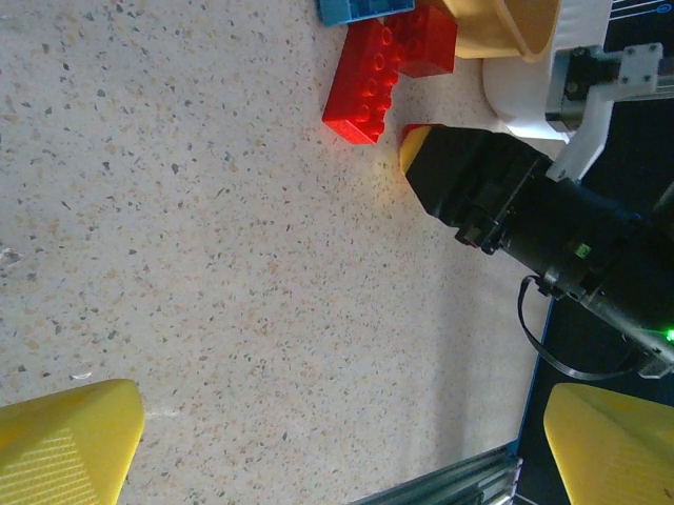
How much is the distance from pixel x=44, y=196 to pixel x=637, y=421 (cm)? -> Just about 17.8 cm.
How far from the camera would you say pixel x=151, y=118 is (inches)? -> Maybe 6.5 in.
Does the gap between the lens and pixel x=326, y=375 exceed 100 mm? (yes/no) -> yes
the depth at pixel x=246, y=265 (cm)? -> Approximately 21.4 cm.
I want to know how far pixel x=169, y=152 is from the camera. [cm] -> Pixel x=169, y=152 sits about 17.4 cm away.
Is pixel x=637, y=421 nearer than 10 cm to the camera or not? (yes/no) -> yes
